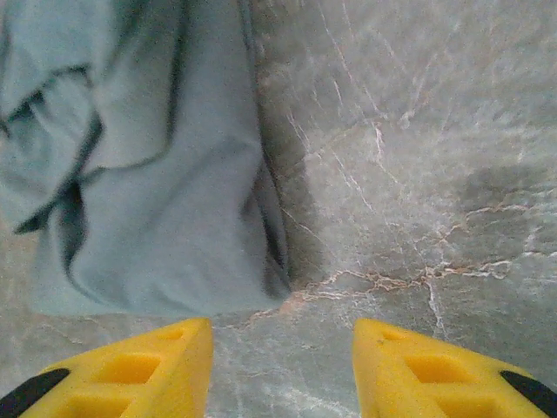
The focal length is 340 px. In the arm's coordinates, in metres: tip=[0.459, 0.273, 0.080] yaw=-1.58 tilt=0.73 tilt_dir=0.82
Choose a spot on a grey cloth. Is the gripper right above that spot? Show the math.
Grey cloth: at (132, 160)
Spot straight below the gripper: (357, 292)
Error right in the picture ≈ -0.083 m
Error up in the picture ≈ 0.055 m
Picture right, in the arm's axes = (cos(yaw), sin(yaw)) = (cos(-1.58), sin(-1.58)) = (-0.009, -1.000)
Picture up, in the arm's axes = (-sin(yaw), cos(yaw)) = (1.000, -0.009)
Move = error right × picture right + error up × picture up = -0.083 × (-0.009, -1.000) + 0.055 × (1.000, -0.009) = (0.056, 0.083) m
Target = tip + move = (0.459, 0.273) + (0.056, 0.083) = (0.515, 0.356) m
Length of the move = √(0.056² + 0.083²) = 0.100 m
Lined up (within 0.02 m)? 0.100 ≥ 0.02, so no
